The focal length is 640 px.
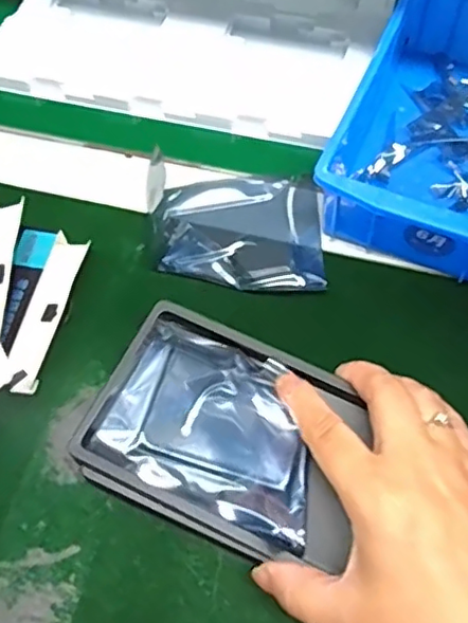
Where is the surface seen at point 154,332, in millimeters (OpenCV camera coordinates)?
(-42, 11, 344)

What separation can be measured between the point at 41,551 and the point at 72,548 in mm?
15

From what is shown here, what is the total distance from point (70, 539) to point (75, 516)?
1.1 centimetres

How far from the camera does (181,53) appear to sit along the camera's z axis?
45.7cm

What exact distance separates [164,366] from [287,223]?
123 millimetres

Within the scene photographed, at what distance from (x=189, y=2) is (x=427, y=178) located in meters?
0.23

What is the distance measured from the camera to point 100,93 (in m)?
0.45

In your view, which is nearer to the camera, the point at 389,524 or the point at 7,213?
the point at 389,524

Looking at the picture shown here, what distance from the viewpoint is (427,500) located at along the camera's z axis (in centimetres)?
24.8

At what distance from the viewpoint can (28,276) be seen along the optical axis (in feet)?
1.21

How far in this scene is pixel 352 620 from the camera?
25.0 centimetres

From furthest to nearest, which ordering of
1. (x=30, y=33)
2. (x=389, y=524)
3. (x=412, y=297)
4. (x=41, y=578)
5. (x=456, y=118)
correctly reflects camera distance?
(x=30, y=33), (x=456, y=118), (x=412, y=297), (x=41, y=578), (x=389, y=524)

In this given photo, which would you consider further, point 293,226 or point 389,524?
point 293,226

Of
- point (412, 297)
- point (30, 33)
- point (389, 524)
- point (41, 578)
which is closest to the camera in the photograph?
point (389, 524)

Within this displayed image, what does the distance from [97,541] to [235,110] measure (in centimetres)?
28.1

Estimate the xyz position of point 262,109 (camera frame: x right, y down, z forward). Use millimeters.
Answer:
(19, -141, 434)

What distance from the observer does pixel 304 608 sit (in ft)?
0.87

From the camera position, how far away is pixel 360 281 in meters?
0.38

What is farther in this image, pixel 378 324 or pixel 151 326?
pixel 378 324

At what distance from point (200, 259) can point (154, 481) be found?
13.3 centimetres

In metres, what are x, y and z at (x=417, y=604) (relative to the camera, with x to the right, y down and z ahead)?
(0.067, 0.106, 0.234)

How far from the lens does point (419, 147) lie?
0.41 meters

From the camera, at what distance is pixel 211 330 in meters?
0.34
